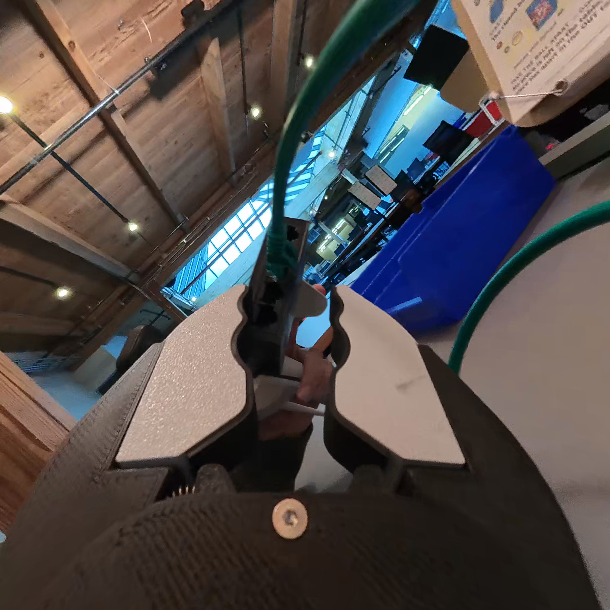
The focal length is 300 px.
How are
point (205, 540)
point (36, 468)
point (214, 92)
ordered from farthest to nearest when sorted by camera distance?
point (214, 92) > point (36, 468) > point (205, 540)

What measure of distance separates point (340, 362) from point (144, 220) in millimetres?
5255

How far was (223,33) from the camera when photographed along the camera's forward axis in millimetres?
3346

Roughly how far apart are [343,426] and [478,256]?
37.7 centimetres

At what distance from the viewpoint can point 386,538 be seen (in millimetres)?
48

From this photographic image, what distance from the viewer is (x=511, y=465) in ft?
0.21

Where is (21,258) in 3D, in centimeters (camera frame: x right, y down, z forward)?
(-314.3, -50.3, 322.7)

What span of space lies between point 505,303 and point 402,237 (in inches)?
12.17

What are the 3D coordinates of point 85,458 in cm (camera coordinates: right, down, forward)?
(-4.5, 3.2, 6.0)

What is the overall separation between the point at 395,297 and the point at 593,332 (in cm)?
34.7

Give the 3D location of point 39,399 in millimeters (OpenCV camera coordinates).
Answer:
(-685, 245, 749)

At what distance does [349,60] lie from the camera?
63 millimetres

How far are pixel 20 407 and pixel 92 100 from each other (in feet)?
10.13

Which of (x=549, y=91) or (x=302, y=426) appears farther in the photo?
(x=549, y=91)

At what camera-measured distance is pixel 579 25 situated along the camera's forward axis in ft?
0.93

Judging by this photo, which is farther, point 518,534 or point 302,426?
point 302,426

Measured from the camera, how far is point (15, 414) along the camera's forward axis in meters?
0.66

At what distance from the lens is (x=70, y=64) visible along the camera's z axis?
7.340 feet

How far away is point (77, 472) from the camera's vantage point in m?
0.06

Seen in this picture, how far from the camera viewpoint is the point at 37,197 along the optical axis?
2885 mm

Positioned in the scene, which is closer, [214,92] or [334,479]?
[334,479]

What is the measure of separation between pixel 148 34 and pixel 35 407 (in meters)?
3.38

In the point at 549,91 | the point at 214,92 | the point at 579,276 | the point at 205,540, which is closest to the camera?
the point at 205,540
